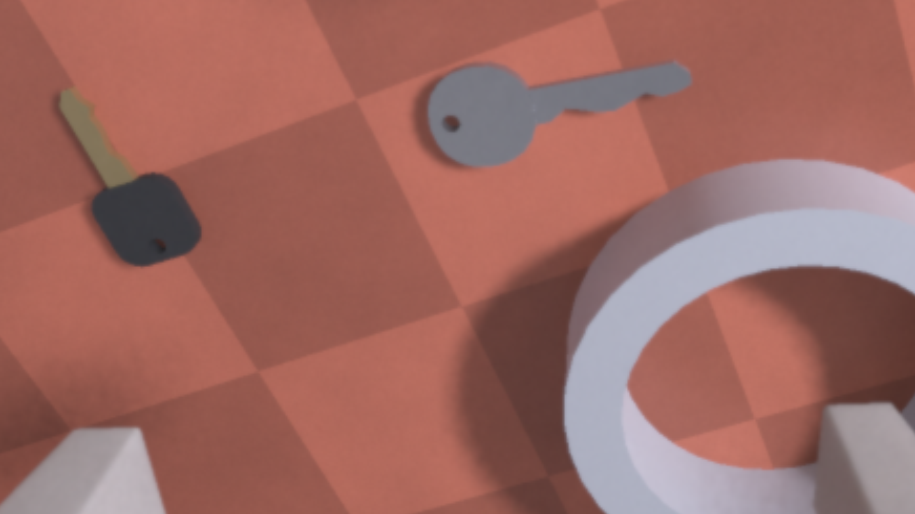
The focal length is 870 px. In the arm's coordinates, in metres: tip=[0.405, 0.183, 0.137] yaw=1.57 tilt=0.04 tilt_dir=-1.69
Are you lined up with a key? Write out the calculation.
Key: at (519, 108)
Where the gripper would land: (545, 101)
Gap right in the picture ≈ -0.005 m
Gap up in the picture ≈ -0.001 m
Picture right, in the arm's axes = (cos(yaw), sin(yaw)) = (cos(1.57), sin(1.57)) = (0.001, 1.000)
Picture up, in the arm's axes = (-sin(yaw), cos(yaw)) = (-1.000, 0.001)
Move = gap right · picture right + gap up · picture up = -0.005 · (0.001, 1.000) + (-0.001) · (-1.000, 0.001) = (0.001, -0.005) m
New position = tip + move = (0.405, 0.183) + (0.001, -0.005) = (0.406, 0.178) m
Distance to move = √(0.001² + (-0.005)²) = 0.005 m
Lined up (within 0.02 m)? 0.005 < 0.02, so yes
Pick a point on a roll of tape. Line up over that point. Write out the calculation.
Roll of tape: at (756, 233)
Where the gripper would land: (545, 101)
Gap right in the picture ≈ 0.043 m
Gap up in the picture ≈ -0.021 m
Picture right, in the arm's axes = (cos(yaw), sin(yaw)) = (cos(1.57), sin(1.57)) = (0.001, 1.000)
Picture up, in the arm's axes = (-sin(yaw), cos(yaw)) = (-1.000, 0.001)
Move = gap right · picture right + gap up · picture up = 0.043 · (0.001, 1.000) + (-0.021) · (-1.000, 0.001) = (0.021, 0.043) m
New position = tip + move = (0.405, 0.183) + (0.021, 0.043) = (0.426, 0.226) m
Distance to move = √(0.021² + 0.043²) = 0.048 m
Lined up before moving (within 0.02 m)? 0.048 ≥ 0.02, so no
